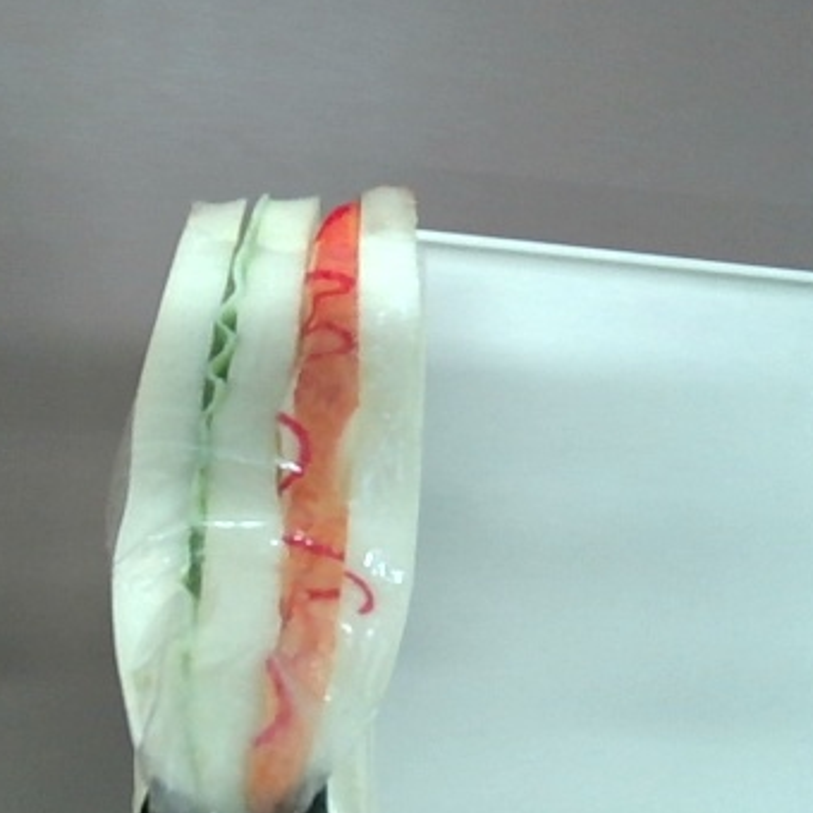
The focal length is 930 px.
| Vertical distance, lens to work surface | 30.4 cm. |
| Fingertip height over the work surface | 16.1 cm. |
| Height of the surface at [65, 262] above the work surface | 0.0 cm. |
